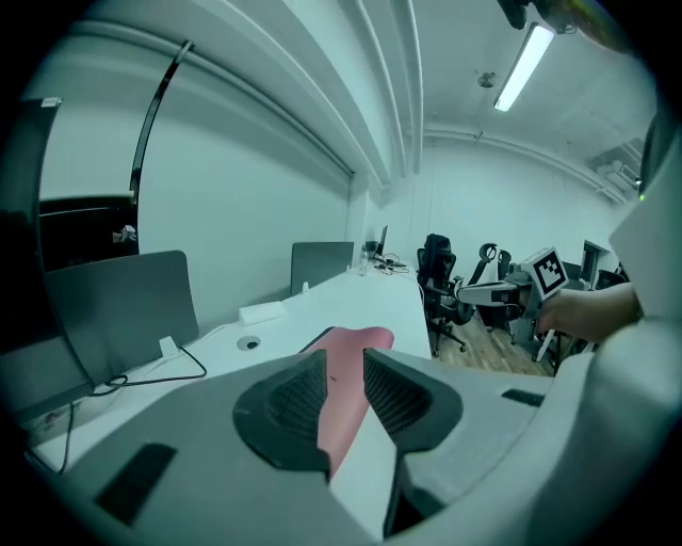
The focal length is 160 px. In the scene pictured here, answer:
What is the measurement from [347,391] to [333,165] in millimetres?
1633

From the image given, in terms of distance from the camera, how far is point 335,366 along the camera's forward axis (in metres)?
0.326

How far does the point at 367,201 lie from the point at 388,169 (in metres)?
0.899

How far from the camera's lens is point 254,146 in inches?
24.72

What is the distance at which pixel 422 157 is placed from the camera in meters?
2.197

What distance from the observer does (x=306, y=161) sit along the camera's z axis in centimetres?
101.3

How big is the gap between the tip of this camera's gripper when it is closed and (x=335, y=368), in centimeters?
26.3

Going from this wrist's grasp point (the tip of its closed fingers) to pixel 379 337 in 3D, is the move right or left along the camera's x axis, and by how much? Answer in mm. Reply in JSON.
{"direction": "right", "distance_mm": 97}

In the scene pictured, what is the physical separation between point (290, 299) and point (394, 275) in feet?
3.194

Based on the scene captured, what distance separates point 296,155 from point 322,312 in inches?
39.43

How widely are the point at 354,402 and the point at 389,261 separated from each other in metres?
1.857

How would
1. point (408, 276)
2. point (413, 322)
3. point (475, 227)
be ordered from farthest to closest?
point (475, 227)
point (408, 276)
point (413, 322)

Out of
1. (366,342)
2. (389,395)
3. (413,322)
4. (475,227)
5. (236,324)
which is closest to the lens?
(389,395)

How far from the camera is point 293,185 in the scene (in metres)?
0.961

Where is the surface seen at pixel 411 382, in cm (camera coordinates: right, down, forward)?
(3.4, 5.4, 6.6)

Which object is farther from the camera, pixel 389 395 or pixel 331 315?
pixel 331 315

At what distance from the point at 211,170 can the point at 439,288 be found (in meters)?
2.344

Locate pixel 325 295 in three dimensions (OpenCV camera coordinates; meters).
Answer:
(-0.080, 0.121, 0.797)

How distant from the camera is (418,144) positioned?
1.252 metres

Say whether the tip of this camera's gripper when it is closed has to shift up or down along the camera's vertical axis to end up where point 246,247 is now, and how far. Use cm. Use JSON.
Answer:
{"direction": "up", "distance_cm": 17.3}

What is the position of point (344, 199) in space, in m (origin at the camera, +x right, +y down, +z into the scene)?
(0.034, -0.803, 1.716)

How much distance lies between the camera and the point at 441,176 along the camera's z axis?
214.8cm

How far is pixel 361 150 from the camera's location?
139.0cm

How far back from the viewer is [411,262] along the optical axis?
2.360 meters

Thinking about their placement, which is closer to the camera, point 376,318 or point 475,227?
point 376,318

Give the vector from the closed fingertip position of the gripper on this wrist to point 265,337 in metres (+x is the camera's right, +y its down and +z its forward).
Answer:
(-0.231, 0.141, 0.322)

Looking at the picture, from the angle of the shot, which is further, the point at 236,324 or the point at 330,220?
the point at 330,220
